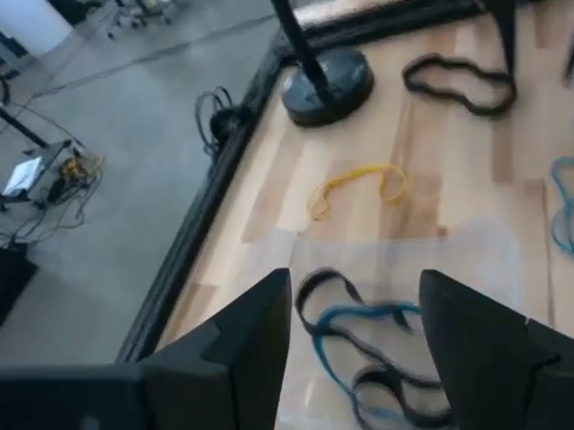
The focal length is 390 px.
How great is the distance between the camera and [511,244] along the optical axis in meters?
0.295

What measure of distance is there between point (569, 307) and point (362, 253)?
0.553 feet

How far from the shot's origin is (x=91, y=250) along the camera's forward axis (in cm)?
228.3

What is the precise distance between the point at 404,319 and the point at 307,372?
0.300 ft

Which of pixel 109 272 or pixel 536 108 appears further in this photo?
pixel 109 272

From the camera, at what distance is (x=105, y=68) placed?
13.548 ft

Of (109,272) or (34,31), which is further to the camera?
(34,31)

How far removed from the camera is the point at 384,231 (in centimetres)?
36.2

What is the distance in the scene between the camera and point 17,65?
4.889 metres

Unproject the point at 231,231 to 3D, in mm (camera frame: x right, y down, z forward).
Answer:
(-65, 19, 467)

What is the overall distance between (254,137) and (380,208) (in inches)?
9.85

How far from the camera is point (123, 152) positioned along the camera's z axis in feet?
9.295

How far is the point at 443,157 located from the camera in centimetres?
37.9

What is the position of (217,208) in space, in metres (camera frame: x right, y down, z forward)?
(-0.087, -0.008, 0.499)

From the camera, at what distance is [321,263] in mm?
377

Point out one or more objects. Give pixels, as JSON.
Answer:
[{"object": "black band", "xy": [457, 84]}, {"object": "yellow band", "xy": [359, 172]}]

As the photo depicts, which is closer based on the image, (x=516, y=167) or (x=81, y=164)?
(x=516, y=167)

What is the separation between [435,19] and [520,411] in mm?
557
